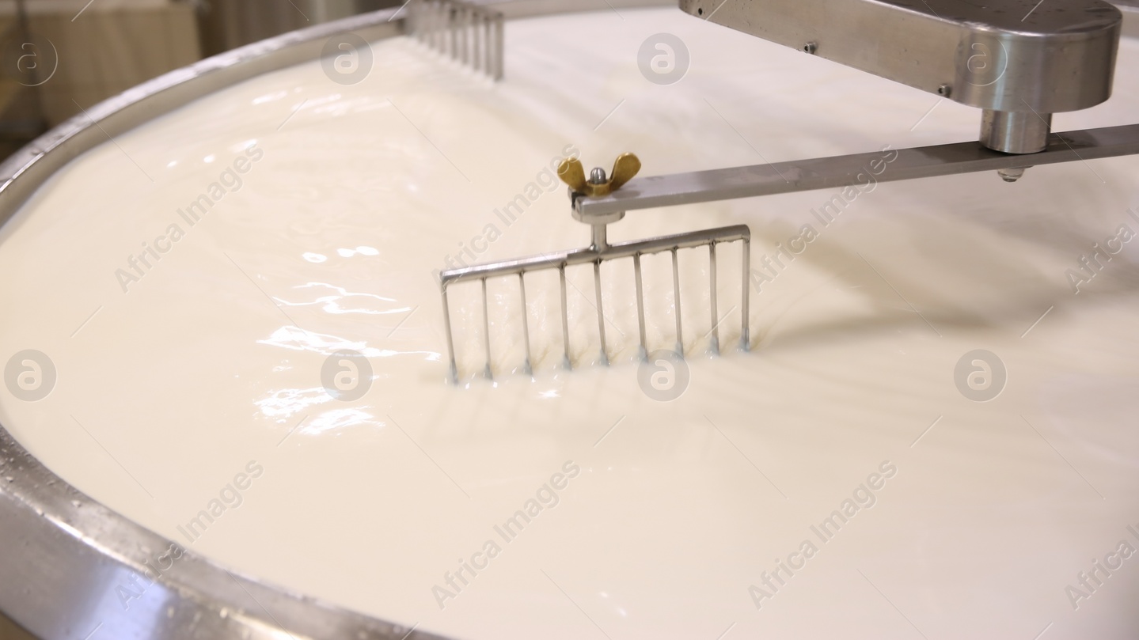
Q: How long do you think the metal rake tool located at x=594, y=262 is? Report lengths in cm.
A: 32 centimetres
